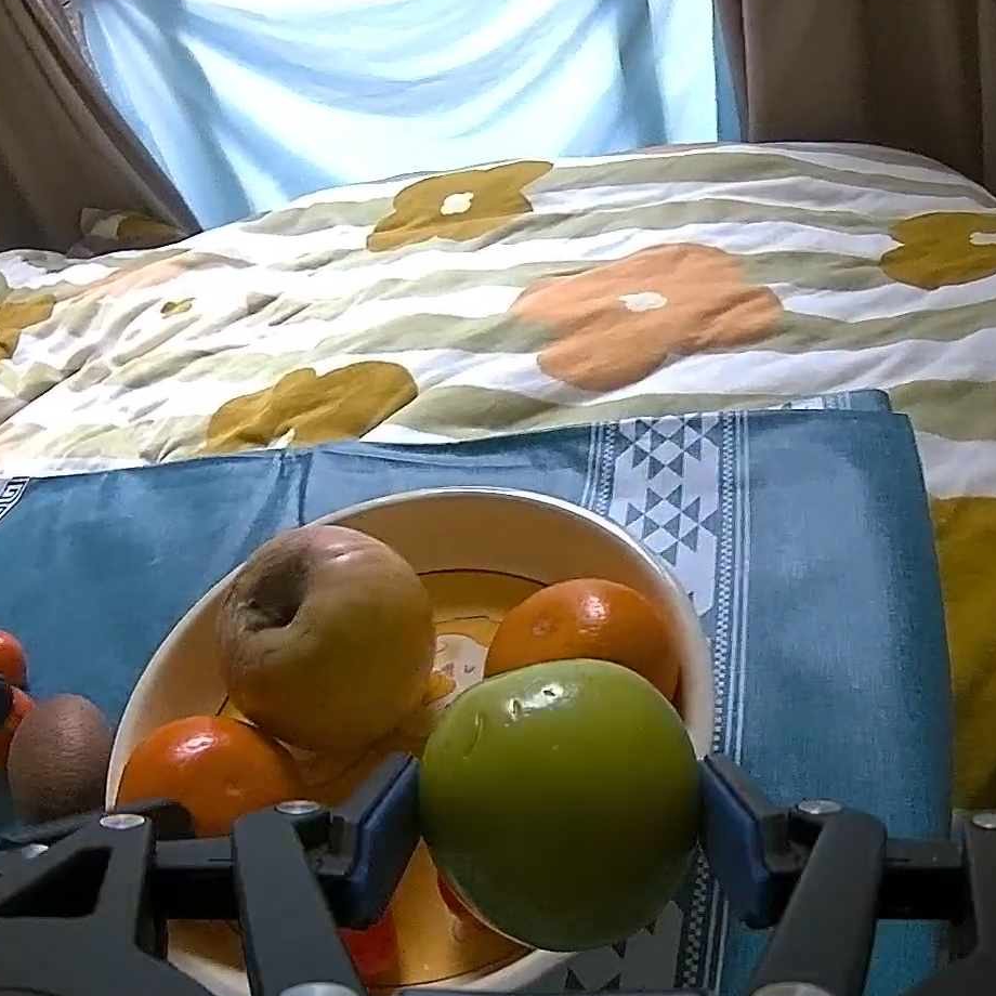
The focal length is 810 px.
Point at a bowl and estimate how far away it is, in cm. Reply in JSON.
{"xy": [484, 551], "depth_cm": 31.1}
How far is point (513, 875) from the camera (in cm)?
12.0
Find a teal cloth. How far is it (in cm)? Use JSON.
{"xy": [790, 521], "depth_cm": 30.7}
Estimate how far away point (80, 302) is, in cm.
114.1
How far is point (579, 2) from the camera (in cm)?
123.5
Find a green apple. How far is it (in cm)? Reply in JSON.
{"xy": [562, 771], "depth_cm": 11.8}
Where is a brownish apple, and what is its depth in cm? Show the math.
Pixel: (327, 614)
Edge pixels: (325, 525), (325, 750)
Size in the image = 750 - 525 = 225 px
True size ~ 7.1 cm
Distance from the camera = focal length * true size / size in the image = 810 * 7.1 / 225 = 25.6 cm
